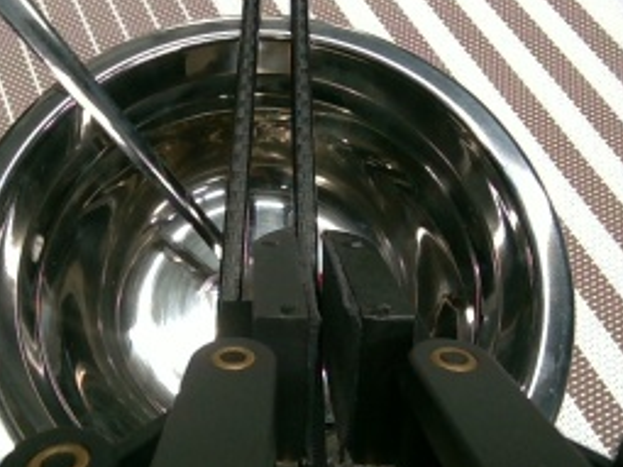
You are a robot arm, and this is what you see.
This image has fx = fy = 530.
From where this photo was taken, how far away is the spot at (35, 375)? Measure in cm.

11.5 cm

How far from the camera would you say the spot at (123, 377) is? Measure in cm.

14.3 cm

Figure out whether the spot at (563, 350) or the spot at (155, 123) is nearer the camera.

The spot at (563, 350)

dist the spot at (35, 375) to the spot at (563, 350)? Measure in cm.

11.5 cm

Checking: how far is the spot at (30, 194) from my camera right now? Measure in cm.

12.4 cm

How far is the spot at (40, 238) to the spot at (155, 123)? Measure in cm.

4.5 cm

